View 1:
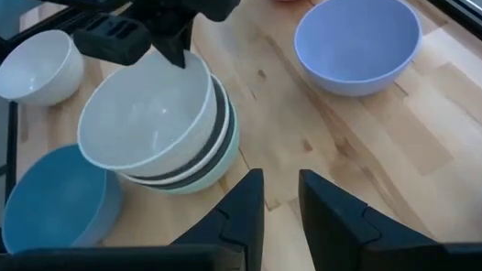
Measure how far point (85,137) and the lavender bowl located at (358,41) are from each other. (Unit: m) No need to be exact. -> About 0.37 m
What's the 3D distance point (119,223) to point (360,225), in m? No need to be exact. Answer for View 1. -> About 0.42 m
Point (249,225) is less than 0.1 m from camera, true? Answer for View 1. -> Yes
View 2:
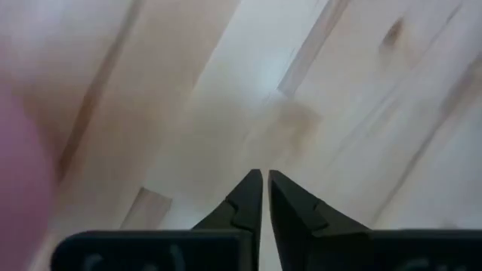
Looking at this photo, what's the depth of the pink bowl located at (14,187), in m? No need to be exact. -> About 0.15 m
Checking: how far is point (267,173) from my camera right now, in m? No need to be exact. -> About 0.17 m
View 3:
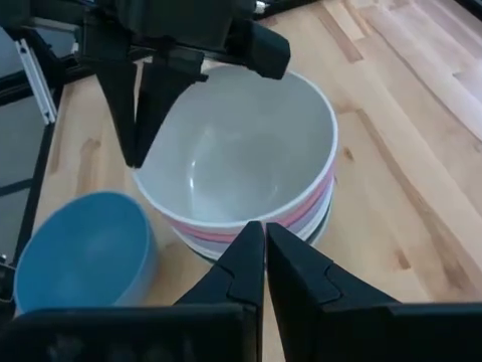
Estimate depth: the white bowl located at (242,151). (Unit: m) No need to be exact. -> About 0.31 m
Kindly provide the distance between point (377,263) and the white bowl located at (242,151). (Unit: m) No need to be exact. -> About 0.18 m
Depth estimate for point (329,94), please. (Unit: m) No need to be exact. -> About 0.48 m
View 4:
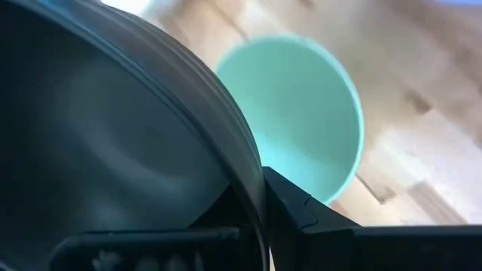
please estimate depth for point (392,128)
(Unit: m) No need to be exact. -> About 0.22 m
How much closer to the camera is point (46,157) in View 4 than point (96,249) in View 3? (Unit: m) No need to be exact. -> 0.26 m
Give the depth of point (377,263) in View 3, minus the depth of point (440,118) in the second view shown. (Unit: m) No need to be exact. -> 0.16 m
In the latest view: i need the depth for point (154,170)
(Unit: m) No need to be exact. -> About 0.13 m
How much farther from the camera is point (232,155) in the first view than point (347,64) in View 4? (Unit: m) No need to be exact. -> 0.15 m
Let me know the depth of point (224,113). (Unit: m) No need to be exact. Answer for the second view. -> About 0.15 m
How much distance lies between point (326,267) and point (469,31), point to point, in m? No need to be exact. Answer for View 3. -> About 0.58 m
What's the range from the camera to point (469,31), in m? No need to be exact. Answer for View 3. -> About 0.49 m
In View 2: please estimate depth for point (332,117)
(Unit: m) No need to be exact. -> About 0.16 m
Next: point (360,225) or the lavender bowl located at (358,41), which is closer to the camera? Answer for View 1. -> Point (360,225)
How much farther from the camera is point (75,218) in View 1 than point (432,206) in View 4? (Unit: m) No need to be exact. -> 0.22 m
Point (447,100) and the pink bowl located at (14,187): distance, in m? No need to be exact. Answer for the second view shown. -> About 0.29 m
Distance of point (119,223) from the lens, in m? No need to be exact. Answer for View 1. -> About 0.42 m
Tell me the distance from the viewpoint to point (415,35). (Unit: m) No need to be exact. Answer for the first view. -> About 0.33 m
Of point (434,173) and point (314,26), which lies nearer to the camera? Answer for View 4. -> Point (434,173)
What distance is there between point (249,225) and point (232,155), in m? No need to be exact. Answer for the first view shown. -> About 0.31 m
